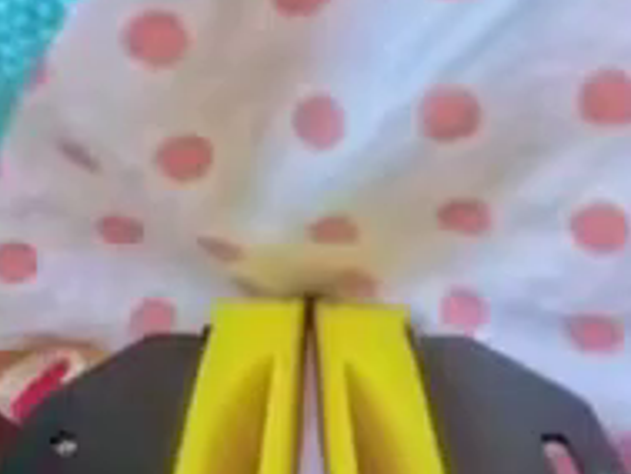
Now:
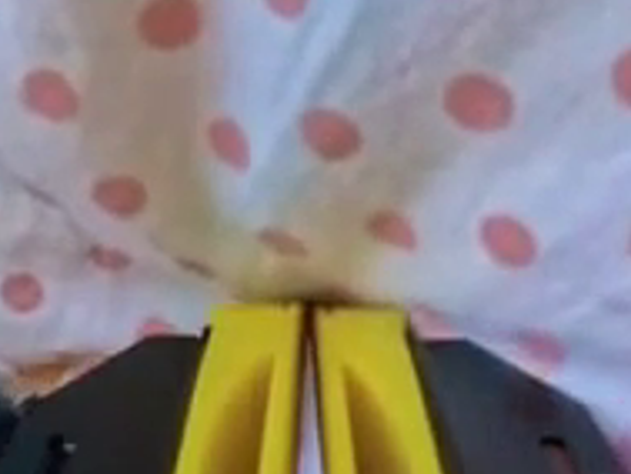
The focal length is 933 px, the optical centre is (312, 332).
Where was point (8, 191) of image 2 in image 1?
[35, 149]
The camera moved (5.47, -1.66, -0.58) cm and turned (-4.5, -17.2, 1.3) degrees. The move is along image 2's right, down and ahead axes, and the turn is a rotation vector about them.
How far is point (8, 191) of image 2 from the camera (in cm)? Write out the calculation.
Same point in image 1: (35, 149)
Lens distortion: too large to triangulate
Depth by eye: about 15.3 cm
